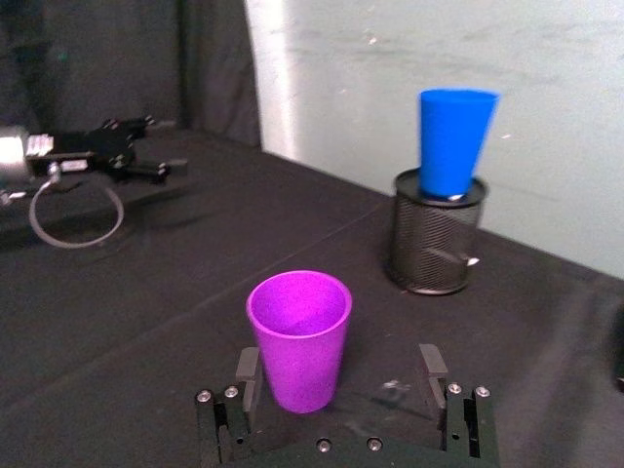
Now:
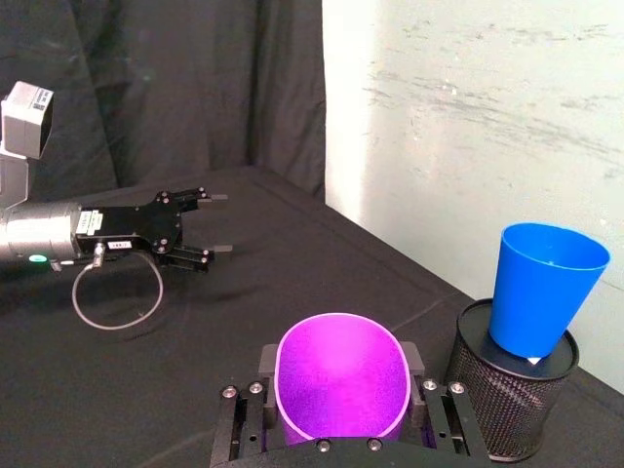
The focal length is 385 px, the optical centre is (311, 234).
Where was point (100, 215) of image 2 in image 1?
[51, 139]
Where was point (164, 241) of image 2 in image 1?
[119, 156]
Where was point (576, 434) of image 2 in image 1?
[496, 271]
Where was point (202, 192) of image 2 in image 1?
[149, 120]
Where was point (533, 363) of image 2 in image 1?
[456, 199]
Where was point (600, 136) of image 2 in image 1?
[495, 62]
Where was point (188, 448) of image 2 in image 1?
[170, 325]
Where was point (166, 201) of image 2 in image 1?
[115, 126]
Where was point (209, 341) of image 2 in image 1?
[174, 254]
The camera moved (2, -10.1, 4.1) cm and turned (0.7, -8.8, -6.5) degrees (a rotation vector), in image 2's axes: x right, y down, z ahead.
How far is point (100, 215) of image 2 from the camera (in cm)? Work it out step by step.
In image 1: (51, 139)
Lens distortion: small
With the camera's turn undone = (51, 139) rotated by (-0.7, 8.8, 6.5) degrees = (141, 128)
Parallax in y = 128 − 215 = -87 px
Pixels from centre = 128 − 234 = -106 px
Depth = (focal length × move down − pixels from centre × move ahead) ÷ parallax = (385 × (-10.1) − (-106) × 4.1) ÷ (-87) = (-3888.5 − (-434.6)) ÷ (-87) = -3453.9 ÷ (-87) = 39.7 cm
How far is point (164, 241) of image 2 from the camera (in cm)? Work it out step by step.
In image 1: (119, 156)
Lens distortion: small
With the camera's turn undone = (119, 156) rotated by (-0.7, 8.8, 6.5) degrees = (197, 149)
Parallax in y = 149 − 241 = -92 px
Pixels from centre = 149 − 234 = -85 px
Depth = (focal length × move down − pixels from centre × move ahead) ÷ parallax = (385 × (-10.1) − (-85) × 4.1) ÷ (-92) = (-3888.5 − (-348.5)) ÷ (-92) = -3540 ÷ (-92) = 38.5 cm
